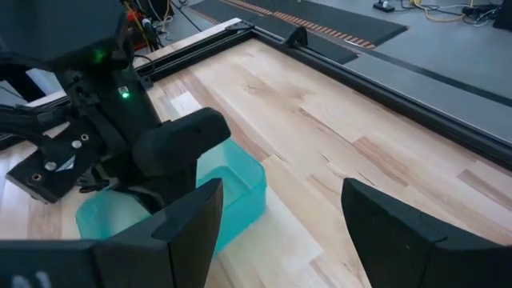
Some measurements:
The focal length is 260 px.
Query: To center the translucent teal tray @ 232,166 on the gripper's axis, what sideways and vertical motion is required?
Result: left: 0.048 m, down: 0.098 m
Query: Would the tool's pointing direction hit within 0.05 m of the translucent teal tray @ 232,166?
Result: no
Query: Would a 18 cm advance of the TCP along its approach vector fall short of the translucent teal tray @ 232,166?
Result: yes
